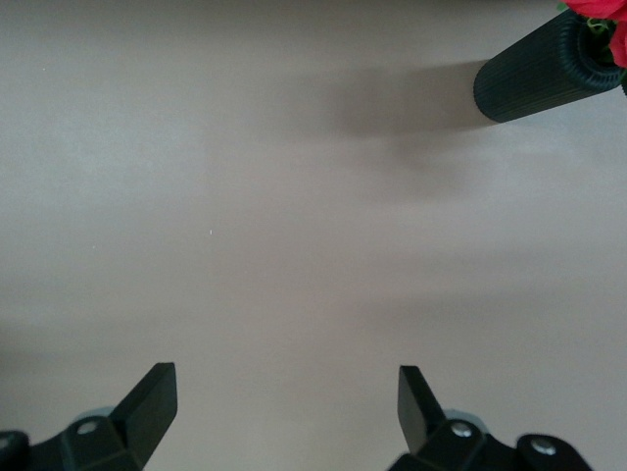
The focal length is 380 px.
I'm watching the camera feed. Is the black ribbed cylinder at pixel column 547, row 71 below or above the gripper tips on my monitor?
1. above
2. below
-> 1
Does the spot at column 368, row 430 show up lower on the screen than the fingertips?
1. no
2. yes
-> 2
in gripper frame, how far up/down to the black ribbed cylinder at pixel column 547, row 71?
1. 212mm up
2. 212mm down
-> 1
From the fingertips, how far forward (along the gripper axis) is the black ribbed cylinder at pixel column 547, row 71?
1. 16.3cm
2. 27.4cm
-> 2
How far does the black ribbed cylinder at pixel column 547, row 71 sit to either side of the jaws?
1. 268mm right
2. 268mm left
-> 1
